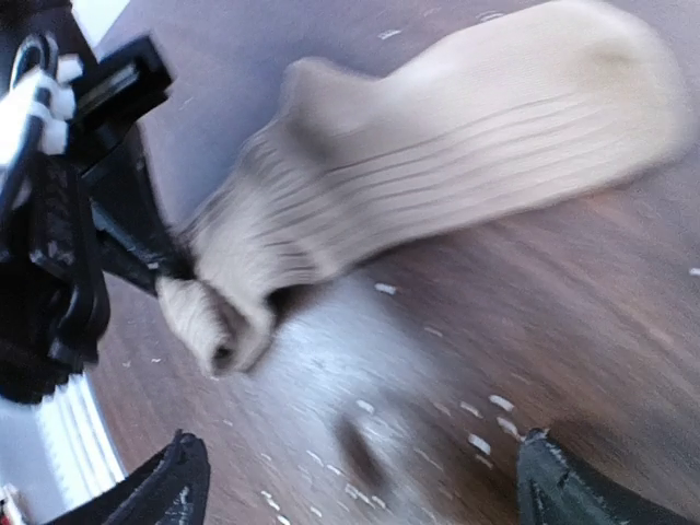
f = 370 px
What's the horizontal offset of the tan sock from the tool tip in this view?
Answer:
right 66 mm
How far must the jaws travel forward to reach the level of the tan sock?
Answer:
64 mm
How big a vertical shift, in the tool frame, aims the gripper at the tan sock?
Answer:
up 93 mm
